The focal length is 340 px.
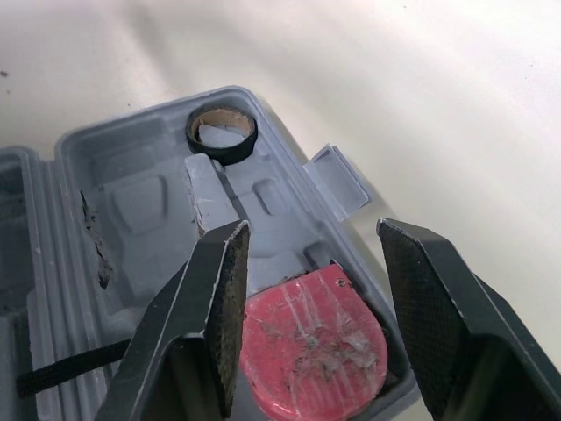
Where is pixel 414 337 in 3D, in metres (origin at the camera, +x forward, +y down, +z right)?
(0.076, 0.029, 0.030)

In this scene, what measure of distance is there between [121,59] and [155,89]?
5.1 cm

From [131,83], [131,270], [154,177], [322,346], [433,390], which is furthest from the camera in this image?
[131,83]

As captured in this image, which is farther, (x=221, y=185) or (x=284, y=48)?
(x=284, y=48)

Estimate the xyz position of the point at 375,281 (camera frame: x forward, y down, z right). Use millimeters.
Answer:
(157, 33, 44)

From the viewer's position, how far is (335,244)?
17.5cm

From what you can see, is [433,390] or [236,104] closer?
[433,390]

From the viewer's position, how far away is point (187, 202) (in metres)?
0.196

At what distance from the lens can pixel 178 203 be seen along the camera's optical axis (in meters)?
0.195

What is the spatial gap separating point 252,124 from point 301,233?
0.246 ft

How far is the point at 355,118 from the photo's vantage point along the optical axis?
9.97 inches

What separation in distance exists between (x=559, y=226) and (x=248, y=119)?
0.206 m

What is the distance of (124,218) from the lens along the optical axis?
184 mm

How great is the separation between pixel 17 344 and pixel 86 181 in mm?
85

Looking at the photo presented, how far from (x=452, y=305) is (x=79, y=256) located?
0.162 metres

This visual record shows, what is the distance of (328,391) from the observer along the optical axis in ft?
0.411

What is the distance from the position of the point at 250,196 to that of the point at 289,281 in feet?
0.206

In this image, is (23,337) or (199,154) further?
(199,154)

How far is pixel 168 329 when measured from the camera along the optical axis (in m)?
0.059

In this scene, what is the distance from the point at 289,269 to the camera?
0.164 metres

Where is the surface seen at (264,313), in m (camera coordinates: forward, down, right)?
(0.143, 0.043, -0.007)

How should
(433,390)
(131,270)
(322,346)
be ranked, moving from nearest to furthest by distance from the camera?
(433,390), (322,346), (131,270)

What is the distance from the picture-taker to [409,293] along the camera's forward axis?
0.078 metres
